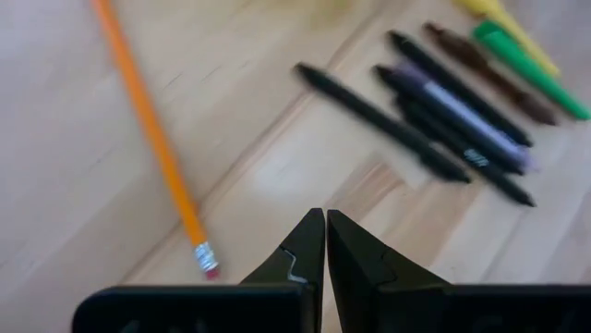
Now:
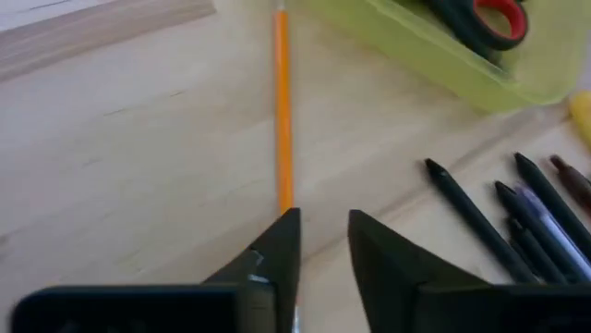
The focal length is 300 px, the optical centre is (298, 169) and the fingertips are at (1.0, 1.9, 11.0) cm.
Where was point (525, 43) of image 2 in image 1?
out of view
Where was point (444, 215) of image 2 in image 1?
[336, 114]
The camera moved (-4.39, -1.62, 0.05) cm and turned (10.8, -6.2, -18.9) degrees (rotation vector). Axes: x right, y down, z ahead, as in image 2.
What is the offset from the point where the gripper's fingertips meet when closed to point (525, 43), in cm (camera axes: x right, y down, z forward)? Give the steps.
In image 1: out of view, so can't triangulate
Depth ≈ 21.7 cm
Right of the camera ≈ 16.7 cm
Down from the camera ≈ -9.3 cm
From the fingertips = (right, down, depth) − fingertips = (16.7, -9.3, 21.7) − (1.0, 1.9, 11.0) = (15.7, -11.2, 10.7) cm
Would closing now pinch that exact spot? no
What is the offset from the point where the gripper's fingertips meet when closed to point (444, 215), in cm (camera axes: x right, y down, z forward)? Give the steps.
In image 1: (336, 114)
Lens distortion: small
Without the rotation = (336, 114) rotated by (-10.8, 6.2, 18.9) degrees = (375, 190)
Parallax in x = 375 − 444 = -69 px
Pixels from centre = 375 − 298 = 77 px
Depth = (focal length × move right − pixels from centre × move ahead) ÷ parallax = (300 × (-4.39) − 77 × 0.05) ÷ (-69) = (-1317 − 3.85) ÷ (-69) = -1320.85 ÷ (-69) = 19.1 cm
Right of the camera = (x − centre x) × depth ÷ focal length = (444 − 298) × 19.1 ÷ 300 = 9.3 cm
Down from the camera = (y − centre y) × depth ÷ focal length = (215 − 169) × 19.1 ÷ 300 = 2.9 cm
From the fingertips = (right, down, depth) − fingertips = (9.3, 2.9, 19.1) − (1.0, 1.9, 11.0) = (8.3, 1.0, 8.1) cm
Would closing now pinch that exact spot? no
